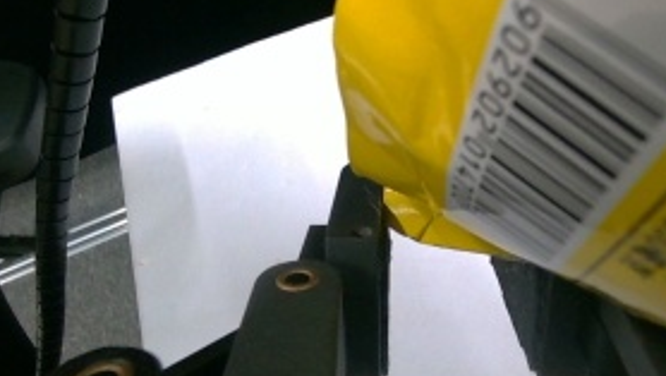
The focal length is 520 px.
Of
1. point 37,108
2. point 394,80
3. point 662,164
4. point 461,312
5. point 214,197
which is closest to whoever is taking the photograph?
point 662,164

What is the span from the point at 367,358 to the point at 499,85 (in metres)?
0.046

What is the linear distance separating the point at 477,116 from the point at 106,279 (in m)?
1.180

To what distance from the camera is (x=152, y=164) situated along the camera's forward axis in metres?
0.329

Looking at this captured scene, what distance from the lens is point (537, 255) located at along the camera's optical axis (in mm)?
80

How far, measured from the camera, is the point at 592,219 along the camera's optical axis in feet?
0.215

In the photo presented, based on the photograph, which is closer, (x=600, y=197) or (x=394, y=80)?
(x=600, y=197)

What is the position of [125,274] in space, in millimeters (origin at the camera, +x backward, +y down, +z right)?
(-1129, 175, -415)

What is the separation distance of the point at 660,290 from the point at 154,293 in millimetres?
244

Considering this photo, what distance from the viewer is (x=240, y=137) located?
327mm

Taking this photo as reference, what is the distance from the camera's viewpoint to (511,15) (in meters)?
0.059

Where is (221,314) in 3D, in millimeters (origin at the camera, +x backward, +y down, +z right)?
(-250, 58, -50)

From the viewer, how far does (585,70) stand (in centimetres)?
5.6

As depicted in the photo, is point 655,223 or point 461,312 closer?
point 655,223

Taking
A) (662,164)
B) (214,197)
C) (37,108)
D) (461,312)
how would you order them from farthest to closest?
(214,197)
(37,108)
(461,312)
(662,164)

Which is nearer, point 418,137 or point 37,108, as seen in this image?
point 418,137

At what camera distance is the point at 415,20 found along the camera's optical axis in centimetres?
7.4

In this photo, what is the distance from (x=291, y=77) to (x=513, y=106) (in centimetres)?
30.1

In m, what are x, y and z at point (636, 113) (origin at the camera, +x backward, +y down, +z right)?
(-0.054, -0.008, 0.034)

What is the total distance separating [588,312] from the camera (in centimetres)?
7.3

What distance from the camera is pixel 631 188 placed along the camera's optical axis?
0.058 meters

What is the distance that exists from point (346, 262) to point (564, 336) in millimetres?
35
